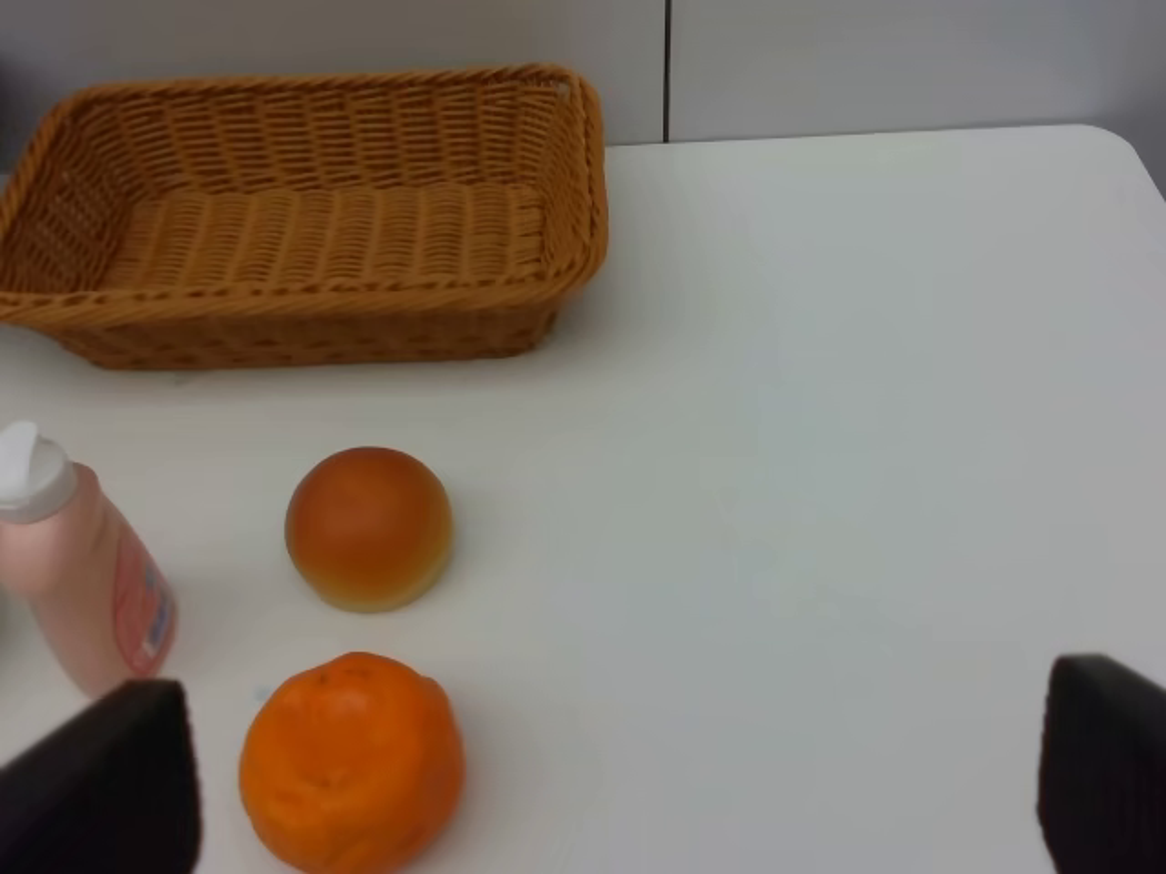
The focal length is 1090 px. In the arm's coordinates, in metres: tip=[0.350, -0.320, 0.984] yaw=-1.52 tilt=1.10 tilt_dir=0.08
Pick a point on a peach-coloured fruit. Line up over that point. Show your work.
Peach-coloured fruit: at (368, 527)
Where the gripper would land: below the picture
Gap right in the picture ≈ -0.099 m
Gap up in the picture ≈ 0.194 m
Picture right, in the arm's axes = (cos(yaw), sin(yaw)) = (cos(-1.52), sin(-1.52)) = (0.051, -0.999)
Picture up, in the arm's axes = (-sin(yaw), cos(yaw)) = (0.999, 0.051)
Move = gap right * picture right + gap up * picture up = -0.099 * (0.051, -0.999) + 0.194 * (0.999, 0.051) = (0.189, 0.109) m
Target = tip + move = (0.350, -0.320) + (0.189, 0.109) = (0.539, -0.211) m
Distance to move = sqrt(0.189^2 + 0.109^2) = 0.218 m
Lined up already (within 0.02 m)? 0.218 >= 0.02, so no
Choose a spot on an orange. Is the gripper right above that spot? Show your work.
Orange: at (350, 762)
Where the gripper would land: below the picture
Gap right in the picture ≈ -0.089 m
Gap up in the picture ≈ 0.095 m
Picture right, in the arm's axes = (cos(yaw), sin(yaw)) = (cos(-1.52), sin(-1.52)) = (0.051, -0.999)
Picture up, in the arm's axes = (-sin(yaw), cos(yaw)) = (0.999, 0.051)
Move = gap right * picture right + gap up * picture up = -0.089 * (0.051, -0.999) + 0.095 * (0.999, 0.051) = (0.090, 0.094) m
Target = tip + move = (0.350, -0.320) + (0.090, 0.094) = (0.440, -0.226) m
Distance to move = sqrt(0.090^2 + 0.094^2) = 0.130 m
Lined up (within 0.02 m)? 0.130 >= 0.02, so no
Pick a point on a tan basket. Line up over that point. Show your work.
Tan basket: at (312, 326)
Where the gripper would land: below the picture
Gap right in the picture ≈ -0.142 m
Gap up in the picture ≈ 0.318 m
Picture right, in the arm's axes = (cos(yaw), sin(yaw)) = (cos(-1.52), sin(-1.52)) = (0.051, -0.999)
Picture up, in the arm's axes = (-sin(yaw), cos(yaw)) = (0.999, 0.051)
Move = gap right * picture right + gap up * picture up = -0.142 * (0.051, -0.999) + 0.318 * (0.999, 0.051) = (0.310, 0.158) m
Target = tip + move = (0.350, -0.320) + (0.310, 0.158) = (0.660, -0.162) m
Distance to move = sqrt(0.310^2 + 0.158^2) = 0.348 m
Lined up already (within 0.02 m)? 0.348 >= 0.02, so no
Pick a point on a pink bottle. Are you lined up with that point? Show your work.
Pink bottle: at (81, 572)
Where the gripper would land: below the picture
Gap right in the picture ≈ -0.187 m
Gap up in the picture ≈ 0.159 m
Picture right, in the arm's axes = (cos(yaw), sin(yaw)) = (cos(-1.52), sin(-1.52)) = (0.051, -0.999)
Picture up, in the arm's axes = (-sin(yaw), cos(yaw)) = (0.999, 0.051)
Move = gap right * picture right + gap up * picture up = -0.187 * (0.051, -0.999) + 0.159 * (0.999, 0.051) = (0.149, 0.195) m
Target = tip + move = (0.350, -0.320) + (0.149, 0.195) = (0.499, -0.125) m
Distance to move = sqrt(0.149^2 + 0.195^2) = 0.245 m
Lined up (within 0.02 m)? 0.245 >= 0.02, so no
